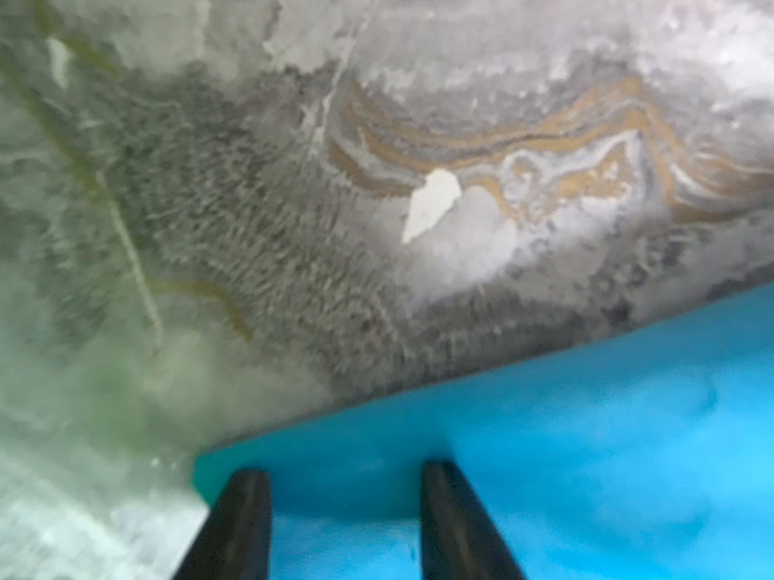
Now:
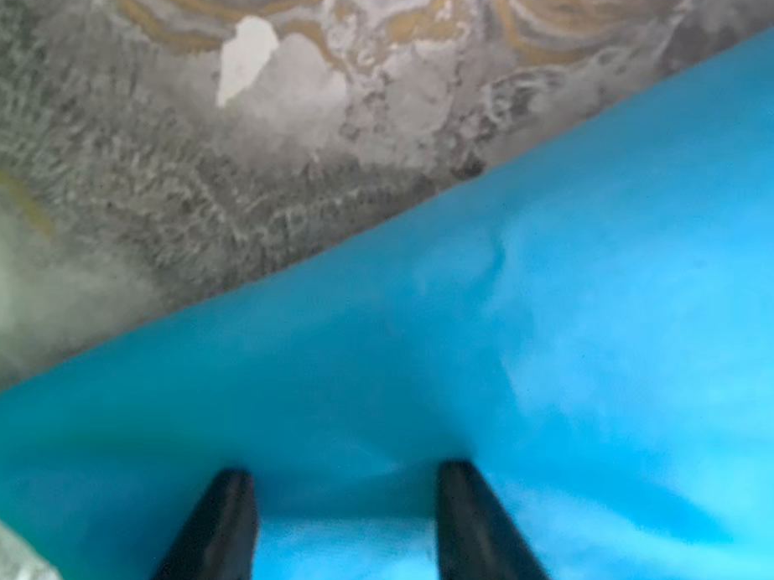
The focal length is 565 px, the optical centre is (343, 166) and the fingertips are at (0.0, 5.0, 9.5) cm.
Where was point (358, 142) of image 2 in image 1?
[521, 280]
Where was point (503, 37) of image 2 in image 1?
[661, 197]
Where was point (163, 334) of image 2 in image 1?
[346, 422]
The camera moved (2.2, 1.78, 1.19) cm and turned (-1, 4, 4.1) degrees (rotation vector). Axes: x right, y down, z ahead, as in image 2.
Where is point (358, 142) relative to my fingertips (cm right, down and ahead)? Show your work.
Same point in image 1: (521, 280)
Lens distortion: small
Without the rotation = (521, 280) rotated by (1, -4, -4.1) degrees = (485, 256)
Disparity in x = 485 - 358 = 127 px
Pixels from centre = 485 - 343 = 142 px
Depth = (focal length * move right - pixels from centre * move ahead) / disparity = (565 * 2.2 - 142 * 1.19) / 127 = (1243 - 168.98) / 127 = 1074.02 / 127 = 8.5 cm
Right of the camera = (x - centre x) * depth / focal length = (358 - 343) * 8.5 / 565 = 0.2 cm
Down from the camera = (y - centre y) * depth / focal length = (142 - 166) * 8.5 / 565 = -0.4 cm
Offset = (right, down, depth) - fingertips = (0.2, -0.4, 8.5) - (0.0, 5.0, 9.5) = (0.2, -5.4, -1.0) cm
If I closed now, would that point be between the fingertips? no
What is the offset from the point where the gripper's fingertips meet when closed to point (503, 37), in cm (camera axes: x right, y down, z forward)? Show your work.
Same point in image 1: (661, 197)
Lens distortion: small
Without the rotation = (661, 197) rotated by (1, -4, -4.1) degrees = (612, 166)
Disparity in y = 166 - 37 = 129 px
Pixels from centre = 166 - 166 = 0 px
Depth = (focal length * move down - pixels from centre * move ahead) / disparity = (565 * 1.78 - 0 * 1.19) / 129 = (1005.7 - 0) / 129 = 1005.7 / 129 = 7.8 cm
Right of the camera = (x - centre x) * depth / focal length = (503 - 343) * 7.8 / 565 = 2.2 cm
Down from the camera = (y - centre y) * depth / focal length = (37 - 166) * 7.8 / 565 = -1.8 cm
Offset = (right, down, depth) - fingertips = (2.2, -1.8, 7.8) - (0.0, 5.0, 9.5) = (2.2, -6.8, -1.7) cm
If I closed now, would that point be between the fingertips? no
